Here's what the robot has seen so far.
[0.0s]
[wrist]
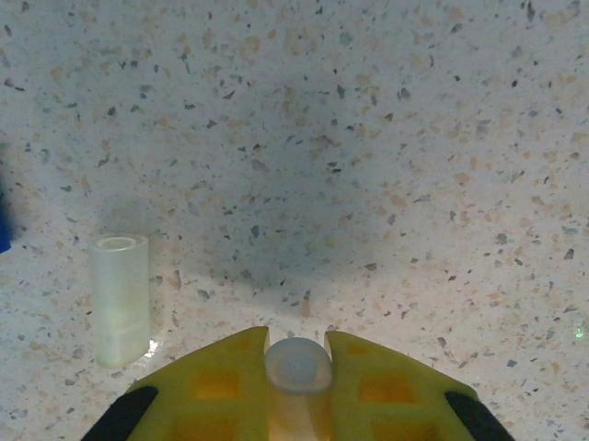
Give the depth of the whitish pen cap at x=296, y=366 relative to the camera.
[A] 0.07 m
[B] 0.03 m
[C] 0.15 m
[A]
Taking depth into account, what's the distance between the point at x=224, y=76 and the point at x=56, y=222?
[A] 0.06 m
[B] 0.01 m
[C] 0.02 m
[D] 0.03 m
[A]
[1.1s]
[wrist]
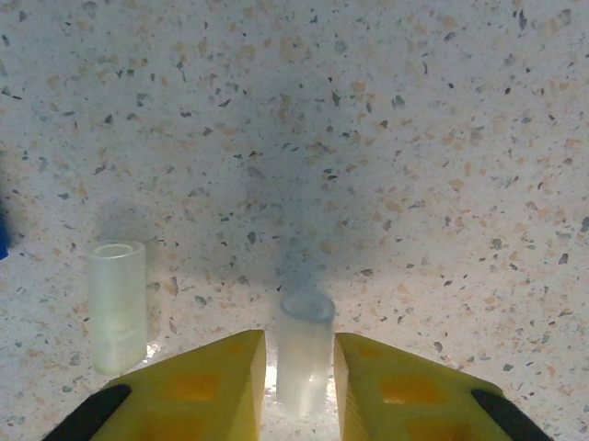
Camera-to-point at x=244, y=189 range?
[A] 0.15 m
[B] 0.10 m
[B]
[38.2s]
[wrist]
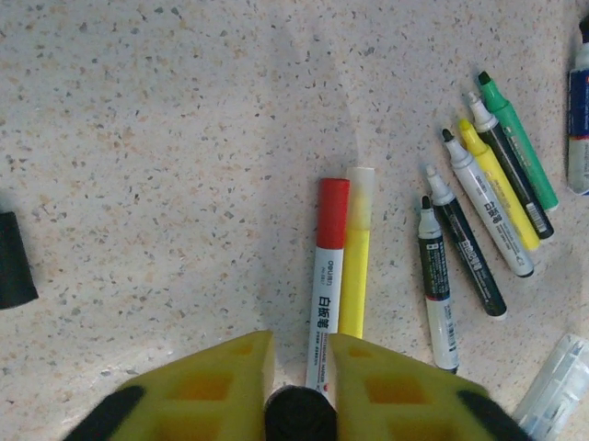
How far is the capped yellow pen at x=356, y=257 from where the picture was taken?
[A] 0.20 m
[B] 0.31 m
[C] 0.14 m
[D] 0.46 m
[A]
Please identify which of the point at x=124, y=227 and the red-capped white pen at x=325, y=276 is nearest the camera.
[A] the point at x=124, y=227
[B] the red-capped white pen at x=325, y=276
[A]
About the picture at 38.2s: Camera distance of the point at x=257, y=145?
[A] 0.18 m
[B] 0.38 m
[A]
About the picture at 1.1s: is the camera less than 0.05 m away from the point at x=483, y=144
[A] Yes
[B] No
[B]
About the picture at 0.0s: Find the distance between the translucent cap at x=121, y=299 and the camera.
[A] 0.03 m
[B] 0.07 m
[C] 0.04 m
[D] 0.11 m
[D]
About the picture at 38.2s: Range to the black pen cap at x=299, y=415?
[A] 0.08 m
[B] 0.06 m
[A]
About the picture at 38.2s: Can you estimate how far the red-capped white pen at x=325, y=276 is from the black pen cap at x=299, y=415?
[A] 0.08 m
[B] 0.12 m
[B]
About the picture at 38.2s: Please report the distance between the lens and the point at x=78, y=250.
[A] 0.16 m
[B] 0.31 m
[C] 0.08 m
[A]
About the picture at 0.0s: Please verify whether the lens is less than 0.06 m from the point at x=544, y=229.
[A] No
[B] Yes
[A]
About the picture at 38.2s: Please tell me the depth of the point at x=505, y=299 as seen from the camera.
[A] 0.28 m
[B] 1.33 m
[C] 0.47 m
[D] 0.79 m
[A]
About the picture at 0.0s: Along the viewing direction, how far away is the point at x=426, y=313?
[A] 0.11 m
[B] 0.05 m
[A]
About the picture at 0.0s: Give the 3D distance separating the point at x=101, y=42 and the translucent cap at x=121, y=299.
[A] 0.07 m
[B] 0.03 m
[A]
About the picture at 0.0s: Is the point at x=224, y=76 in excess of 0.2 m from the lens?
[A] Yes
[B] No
[B]
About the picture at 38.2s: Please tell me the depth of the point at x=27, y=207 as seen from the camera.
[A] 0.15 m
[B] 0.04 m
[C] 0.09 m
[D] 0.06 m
[A]
